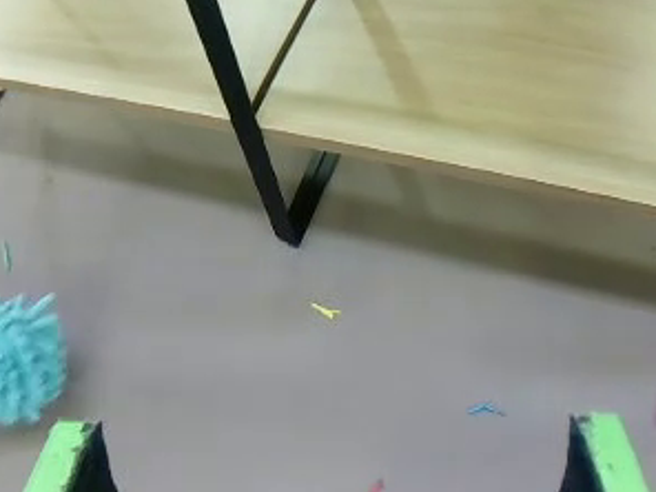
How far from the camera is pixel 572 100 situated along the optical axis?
522 mm

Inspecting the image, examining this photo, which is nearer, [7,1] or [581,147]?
[581,147]

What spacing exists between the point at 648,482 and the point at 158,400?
1.270 ft

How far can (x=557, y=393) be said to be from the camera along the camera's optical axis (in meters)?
0.585

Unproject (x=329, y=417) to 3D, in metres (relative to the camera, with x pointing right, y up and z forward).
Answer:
(0.001, -0.132, 0.607)

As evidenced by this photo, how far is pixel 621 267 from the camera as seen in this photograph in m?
0.628

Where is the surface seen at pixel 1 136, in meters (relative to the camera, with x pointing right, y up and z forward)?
(-0.355, 0.117, 0.817)

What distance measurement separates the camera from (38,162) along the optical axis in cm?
78.9

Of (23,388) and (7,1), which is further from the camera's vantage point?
(7,1)

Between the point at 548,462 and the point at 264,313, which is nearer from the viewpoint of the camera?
the point at 548,462

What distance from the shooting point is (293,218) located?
0.670m

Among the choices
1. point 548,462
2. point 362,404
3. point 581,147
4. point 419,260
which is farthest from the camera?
point 419,260

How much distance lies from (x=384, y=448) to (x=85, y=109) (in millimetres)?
479

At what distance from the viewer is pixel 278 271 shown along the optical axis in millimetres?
679

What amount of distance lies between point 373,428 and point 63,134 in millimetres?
451

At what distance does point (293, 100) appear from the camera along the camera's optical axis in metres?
0.561

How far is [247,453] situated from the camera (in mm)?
603

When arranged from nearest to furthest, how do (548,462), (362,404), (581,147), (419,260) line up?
(581,147), (548,462), (362,404), (419,260)

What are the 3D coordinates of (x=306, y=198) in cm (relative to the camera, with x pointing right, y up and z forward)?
(-1.9, 4.2, 70.8)

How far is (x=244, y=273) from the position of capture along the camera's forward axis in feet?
2.240

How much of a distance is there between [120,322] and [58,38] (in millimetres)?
250

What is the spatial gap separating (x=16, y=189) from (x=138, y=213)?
14.9 cm

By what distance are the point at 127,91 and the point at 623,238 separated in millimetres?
419
